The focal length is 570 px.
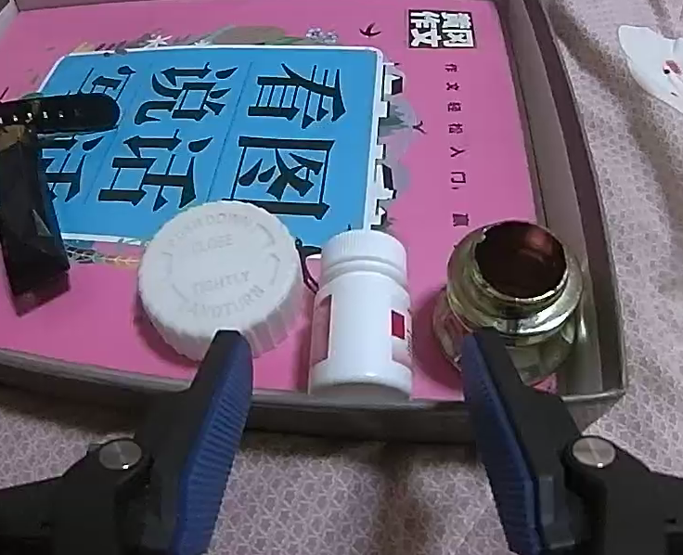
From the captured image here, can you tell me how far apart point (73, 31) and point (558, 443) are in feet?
1.00

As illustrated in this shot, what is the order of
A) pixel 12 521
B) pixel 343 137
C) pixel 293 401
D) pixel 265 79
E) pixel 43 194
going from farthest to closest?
pixel 265 79, pixel 343 137, pixel 43 194, pixel 293 401, pixel 12 521

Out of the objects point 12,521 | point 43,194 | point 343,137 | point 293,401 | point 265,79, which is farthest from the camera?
point 265,79

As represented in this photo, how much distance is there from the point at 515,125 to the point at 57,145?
0.631 ft

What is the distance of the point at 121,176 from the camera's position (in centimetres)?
20.7

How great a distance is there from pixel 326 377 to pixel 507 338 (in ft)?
0.15

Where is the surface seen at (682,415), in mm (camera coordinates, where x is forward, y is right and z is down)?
(153, 106, 47)

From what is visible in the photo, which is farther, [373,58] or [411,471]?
[373,58]

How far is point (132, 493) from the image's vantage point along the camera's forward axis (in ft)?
0.25

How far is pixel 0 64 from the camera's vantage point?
10.11 inches

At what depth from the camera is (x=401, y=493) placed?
0.482 ft

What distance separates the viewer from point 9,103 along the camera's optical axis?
0.21 meters

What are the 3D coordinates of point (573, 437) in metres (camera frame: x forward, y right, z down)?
(0.083, 0.036, 0.026)

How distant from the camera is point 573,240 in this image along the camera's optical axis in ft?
0.55

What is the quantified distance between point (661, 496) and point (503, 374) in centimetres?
3.9

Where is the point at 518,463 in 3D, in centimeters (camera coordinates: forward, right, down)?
(7.9, 2.6, 2.8)

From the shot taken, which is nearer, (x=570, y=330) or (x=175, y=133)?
(x=570, y=330)

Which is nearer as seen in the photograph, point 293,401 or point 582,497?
point 582,497

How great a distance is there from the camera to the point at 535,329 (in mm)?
137

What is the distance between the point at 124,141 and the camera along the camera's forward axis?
8.58 inches

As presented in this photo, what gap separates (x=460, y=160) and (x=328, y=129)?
0.05 meters

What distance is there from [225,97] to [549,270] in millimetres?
156

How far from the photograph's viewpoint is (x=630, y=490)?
68 mm
